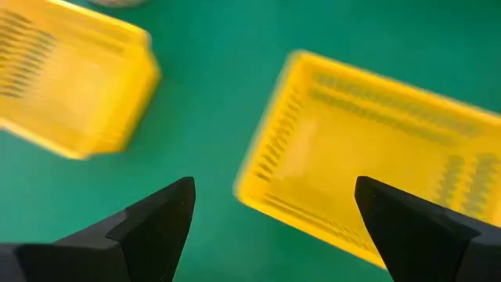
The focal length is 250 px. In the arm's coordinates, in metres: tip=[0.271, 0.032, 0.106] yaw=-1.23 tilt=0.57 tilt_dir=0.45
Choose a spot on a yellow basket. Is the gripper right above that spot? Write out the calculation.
Yellow basket: at (81, 73)
Spot straight below the gripper: (273, 193)
Gap right in the picture ≈ -0.195 m
Gap up in the picture ≈ 0.121 m
Picture right, in the arm's axes = (cos(yaw), sin(yaw)) = (cos(-1.23), sin(-1.23)) = (0.334, -0.942)
Picture up, in the arm's axes = (-sin(yaw), cos(yaw)) = (0.942, 0.334)
Move = gap right × picture right + gap up × picture up = -0.195 × (0.334, -0.942) + 0.121 × (0.942, 0.334) = (0.049, 0.224) m
Target = tip + move = (0.271, 0.032) + (0.049, 0.224) = (0.320, 0.256) m
Length of the move = √(0.049² + 0.224²) = 0.229 m
Lined up (within 0.02 m)? 0.229 ≥ 0.02, so no
